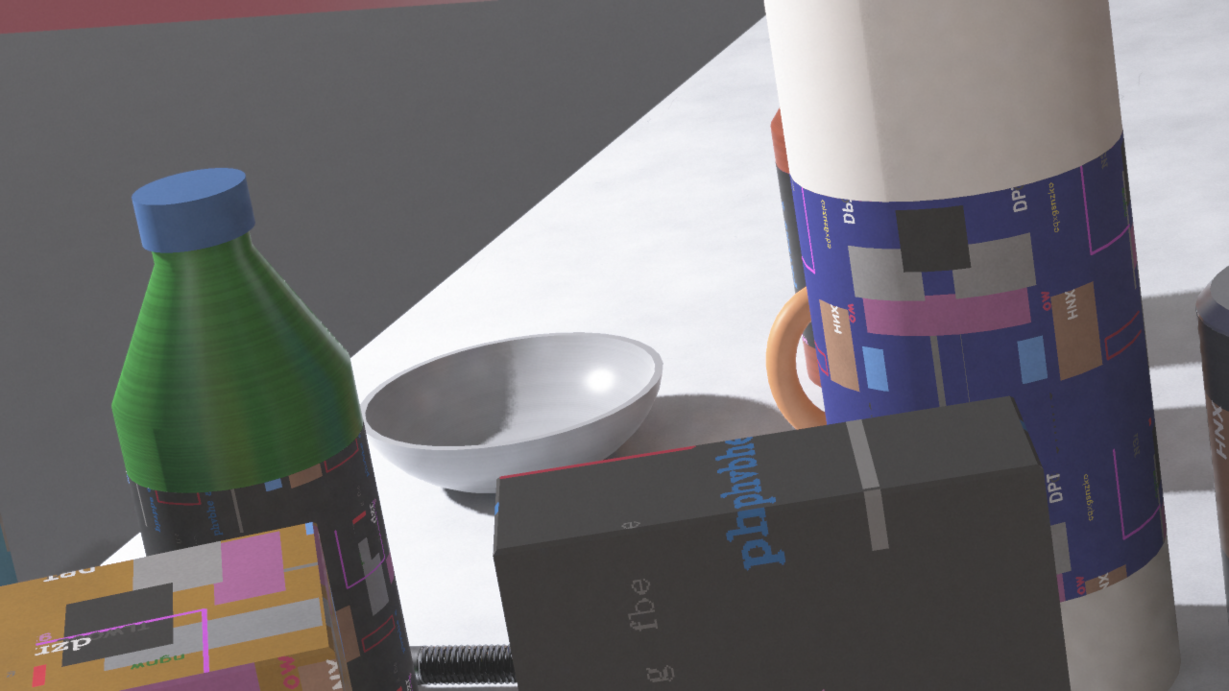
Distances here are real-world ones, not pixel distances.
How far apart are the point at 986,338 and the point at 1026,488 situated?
248 millimetres

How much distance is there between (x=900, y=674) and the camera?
20.87 inches

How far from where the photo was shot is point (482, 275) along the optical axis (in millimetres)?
1270

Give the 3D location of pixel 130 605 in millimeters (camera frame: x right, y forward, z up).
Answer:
(-90, 560, -48)

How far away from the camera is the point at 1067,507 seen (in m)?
0.782

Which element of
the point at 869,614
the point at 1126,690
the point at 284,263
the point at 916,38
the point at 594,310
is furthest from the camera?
the point at 284,263

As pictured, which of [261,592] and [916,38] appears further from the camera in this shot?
[916,38]

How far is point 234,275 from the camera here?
777 mm

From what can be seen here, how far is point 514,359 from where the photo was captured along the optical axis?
1.095 m

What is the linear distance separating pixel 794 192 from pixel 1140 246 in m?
0.409

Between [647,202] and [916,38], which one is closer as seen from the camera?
[916,38]

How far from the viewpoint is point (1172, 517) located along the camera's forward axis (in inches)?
36.45

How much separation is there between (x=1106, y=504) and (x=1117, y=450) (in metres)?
0.014

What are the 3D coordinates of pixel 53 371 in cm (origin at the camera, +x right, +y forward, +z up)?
(-77.4, 414.3, -3.6)

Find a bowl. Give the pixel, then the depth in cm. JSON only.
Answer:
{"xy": [513, 407], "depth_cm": 108.8}

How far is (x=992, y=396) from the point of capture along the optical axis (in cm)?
77.0

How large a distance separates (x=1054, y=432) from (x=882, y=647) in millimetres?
258

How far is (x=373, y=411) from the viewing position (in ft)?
3.467
